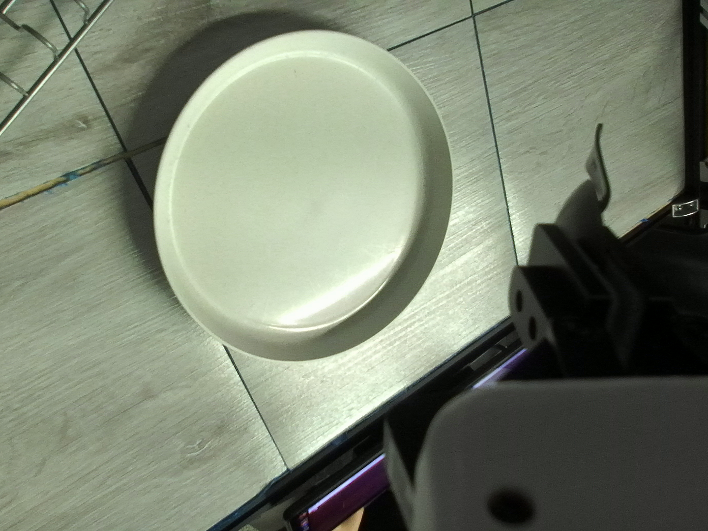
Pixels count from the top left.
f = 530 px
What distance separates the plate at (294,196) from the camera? Seen from the camera, the plate at (294,196) lies at a depth of 41.2 cm.
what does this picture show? a round off-white plate sits on a pale wood-look surface, with part of a wire rack at the top left and dark and white gripper parts at the lower right.
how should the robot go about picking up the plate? pinch it gently by its raised rim and keep it level as it lifts.
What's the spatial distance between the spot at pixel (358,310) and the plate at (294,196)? The plate at (294,196) lies at a distance from the spot at pixel (358,310) of about 12.1 cm.
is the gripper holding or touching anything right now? no, it doesn't look like it's holding or touching anything.
